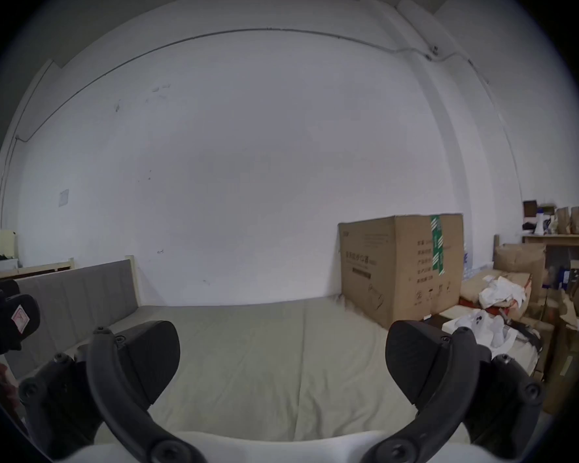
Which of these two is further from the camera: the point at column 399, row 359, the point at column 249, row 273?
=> the point at column 249, row 273
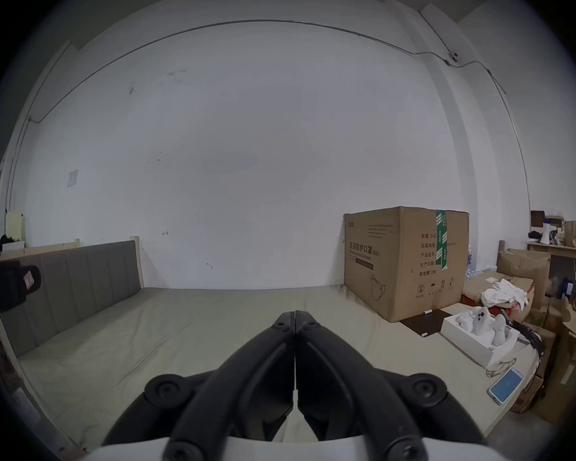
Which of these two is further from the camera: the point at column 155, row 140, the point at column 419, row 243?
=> the point at column 155, row 140
